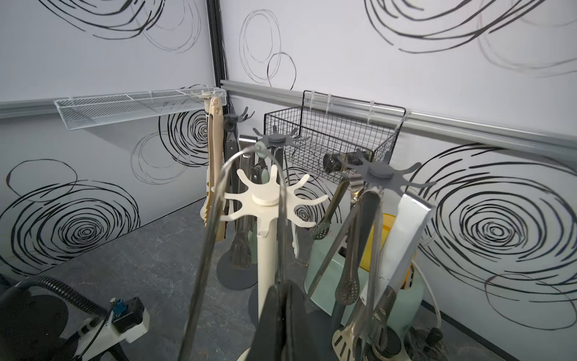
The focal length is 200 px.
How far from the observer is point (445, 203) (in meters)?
0.454

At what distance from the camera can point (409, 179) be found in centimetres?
48.9

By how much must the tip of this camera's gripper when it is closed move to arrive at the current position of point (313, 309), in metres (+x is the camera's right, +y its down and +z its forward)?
(0.076, 0.246, 0.401)

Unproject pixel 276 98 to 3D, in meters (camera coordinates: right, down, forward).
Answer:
(-0.018, -0.233, 0.625)

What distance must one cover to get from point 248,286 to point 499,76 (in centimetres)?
65.3

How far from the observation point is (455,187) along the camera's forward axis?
16.96 inches

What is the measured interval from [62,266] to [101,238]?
13.0 centimetres

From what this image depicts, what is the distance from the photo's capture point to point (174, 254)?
616 millimetres

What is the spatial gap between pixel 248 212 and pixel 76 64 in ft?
2.249

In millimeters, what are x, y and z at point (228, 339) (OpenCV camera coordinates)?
(-116, 323, 438)

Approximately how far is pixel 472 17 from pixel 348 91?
23.3 cm

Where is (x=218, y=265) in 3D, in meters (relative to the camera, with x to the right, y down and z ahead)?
(-0.187, 0.233, 0.590)

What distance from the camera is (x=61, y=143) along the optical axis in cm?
54.8

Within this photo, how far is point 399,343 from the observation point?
35.3cm

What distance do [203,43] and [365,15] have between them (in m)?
0.566

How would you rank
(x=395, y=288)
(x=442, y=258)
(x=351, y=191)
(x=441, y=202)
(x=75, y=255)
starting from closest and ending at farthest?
(x=351, y=191)
(x=395, y=288)
(x=441, y=202)
(x=442, y=258)
(x=75, y=255)

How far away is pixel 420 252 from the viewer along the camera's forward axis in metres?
0.522

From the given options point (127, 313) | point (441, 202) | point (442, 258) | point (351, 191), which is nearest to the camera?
point (351, 191)

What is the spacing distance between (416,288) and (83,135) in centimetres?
89.6

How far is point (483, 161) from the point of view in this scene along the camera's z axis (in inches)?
15.28

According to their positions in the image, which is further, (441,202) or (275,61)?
(275,61)

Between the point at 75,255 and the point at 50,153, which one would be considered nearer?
the point at 50,153

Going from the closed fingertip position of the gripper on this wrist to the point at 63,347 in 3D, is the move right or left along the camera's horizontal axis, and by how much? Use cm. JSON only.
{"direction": "left", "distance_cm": 29.5}

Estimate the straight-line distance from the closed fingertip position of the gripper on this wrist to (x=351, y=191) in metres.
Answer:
0.147

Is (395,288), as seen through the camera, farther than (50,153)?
No

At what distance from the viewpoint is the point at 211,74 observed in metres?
0.789

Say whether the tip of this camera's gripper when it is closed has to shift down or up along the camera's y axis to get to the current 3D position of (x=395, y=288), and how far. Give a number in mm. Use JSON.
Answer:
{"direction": "down", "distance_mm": 70}
